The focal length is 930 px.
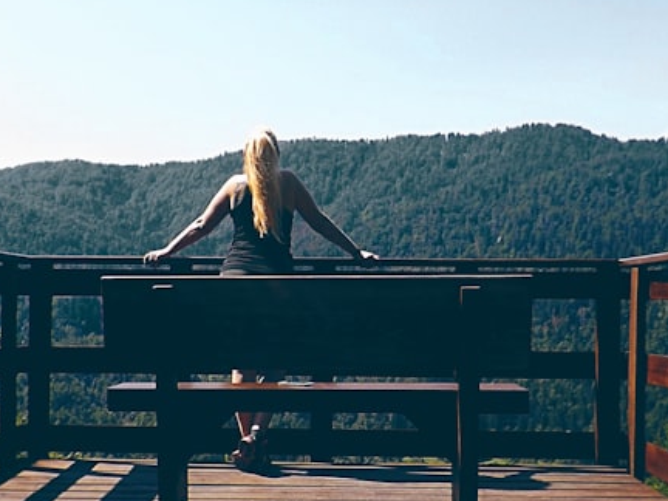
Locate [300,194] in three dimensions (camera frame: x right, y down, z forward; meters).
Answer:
(-0.16, -0.27, 4.43)

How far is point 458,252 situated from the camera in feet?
257

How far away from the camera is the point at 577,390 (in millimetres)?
45916

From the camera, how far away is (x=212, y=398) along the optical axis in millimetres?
3614

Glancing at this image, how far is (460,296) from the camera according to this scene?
11.6 ft

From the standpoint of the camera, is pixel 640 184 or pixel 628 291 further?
pixel 640 184

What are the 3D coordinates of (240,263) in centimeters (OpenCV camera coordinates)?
(-44, 6, 434)

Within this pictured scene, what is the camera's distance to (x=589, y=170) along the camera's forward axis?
79804mm

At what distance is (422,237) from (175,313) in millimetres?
77136

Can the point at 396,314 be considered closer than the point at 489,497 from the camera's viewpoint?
Yes

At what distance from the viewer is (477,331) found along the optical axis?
3.52m

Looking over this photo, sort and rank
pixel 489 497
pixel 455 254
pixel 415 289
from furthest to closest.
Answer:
pixel 455 254
pixel 489 497
pixel 415 289

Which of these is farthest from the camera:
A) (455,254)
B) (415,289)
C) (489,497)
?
(455,254)

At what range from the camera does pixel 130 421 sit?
30.6 m

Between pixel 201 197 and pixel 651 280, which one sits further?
pixel 201 197

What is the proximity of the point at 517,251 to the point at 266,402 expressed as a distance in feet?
234

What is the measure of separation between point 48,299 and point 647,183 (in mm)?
76496

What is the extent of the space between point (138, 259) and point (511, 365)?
2370 millimetres

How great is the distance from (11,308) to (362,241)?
74.3 metres

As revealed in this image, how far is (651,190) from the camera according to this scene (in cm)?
7574

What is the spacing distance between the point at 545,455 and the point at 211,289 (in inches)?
93.2

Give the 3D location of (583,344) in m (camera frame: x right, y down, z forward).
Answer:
(11.91, 4.50, 44.50)

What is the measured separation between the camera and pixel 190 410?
3661mm
